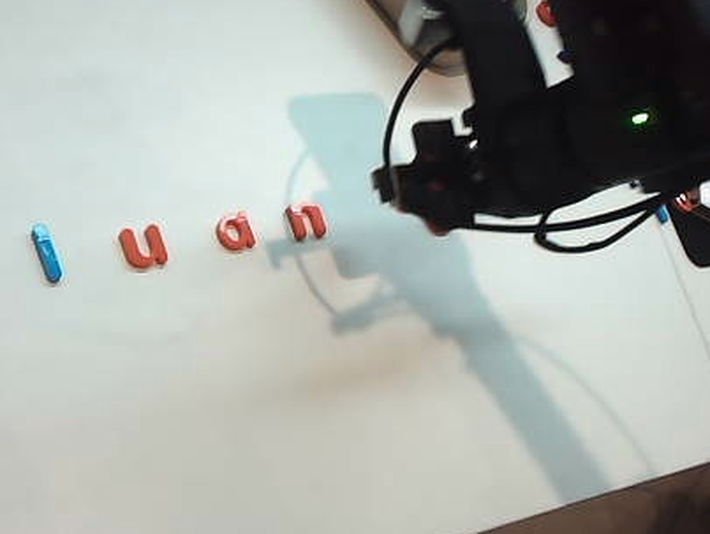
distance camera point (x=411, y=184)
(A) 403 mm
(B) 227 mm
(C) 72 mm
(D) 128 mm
A
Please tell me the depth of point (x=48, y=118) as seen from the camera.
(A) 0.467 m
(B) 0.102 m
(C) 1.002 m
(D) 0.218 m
A
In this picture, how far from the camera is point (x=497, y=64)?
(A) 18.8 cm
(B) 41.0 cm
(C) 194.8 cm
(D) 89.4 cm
B
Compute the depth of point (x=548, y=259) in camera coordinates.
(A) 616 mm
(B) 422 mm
A
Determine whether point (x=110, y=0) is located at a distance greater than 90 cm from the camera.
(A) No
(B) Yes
A
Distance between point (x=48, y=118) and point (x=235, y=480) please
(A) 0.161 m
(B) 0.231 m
B
